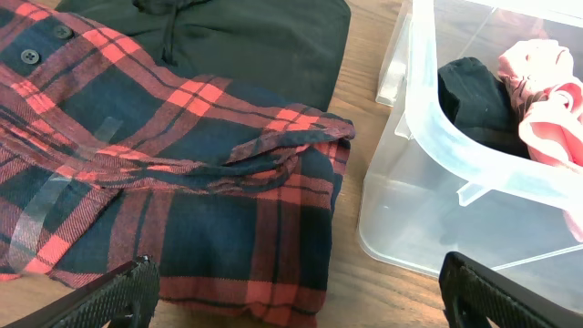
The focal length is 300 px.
| lateral move to align with the red plaid shirt at pixel x=182, y=164 (cm) | 6.9 left |
| gripper advance to level with the red plaid shirt at pixel x=182, y=164 (cm) | 9.6 |
